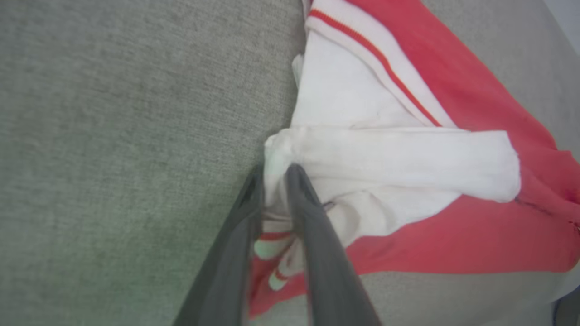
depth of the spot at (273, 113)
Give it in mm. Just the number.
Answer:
105
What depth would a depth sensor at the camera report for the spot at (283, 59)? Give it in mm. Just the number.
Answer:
107
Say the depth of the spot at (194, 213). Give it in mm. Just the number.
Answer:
93
